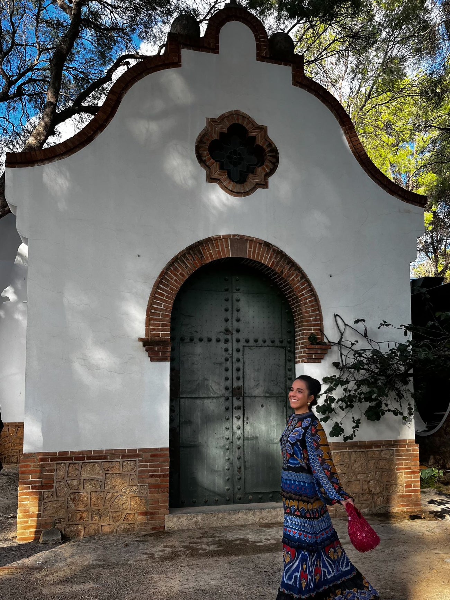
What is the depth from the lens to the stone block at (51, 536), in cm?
551.2
